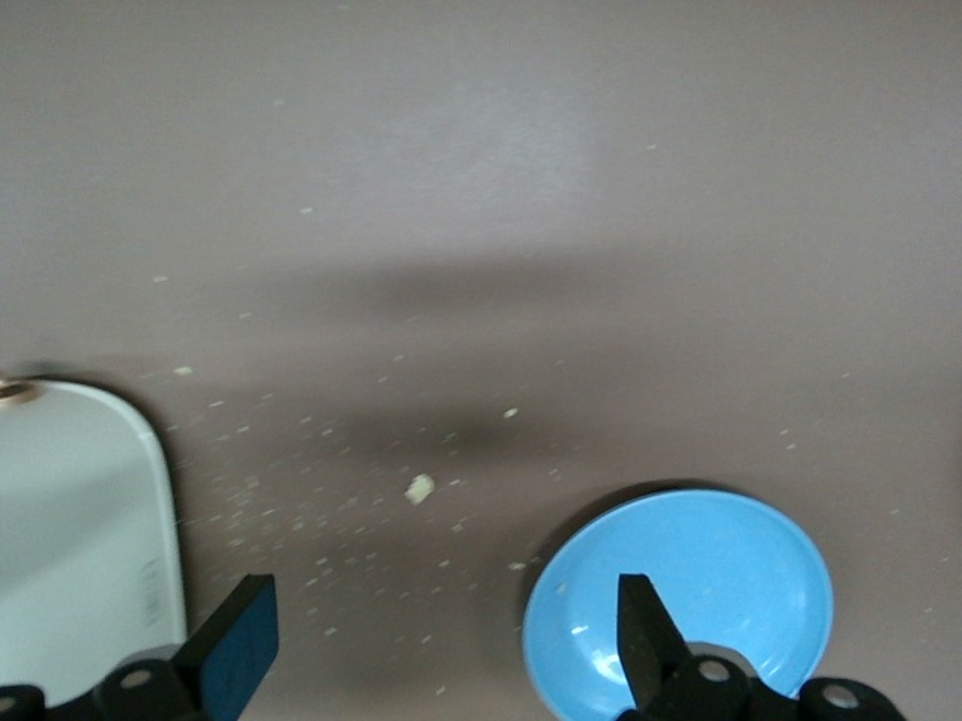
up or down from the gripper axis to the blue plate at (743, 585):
down
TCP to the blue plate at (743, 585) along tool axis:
0.213 meters
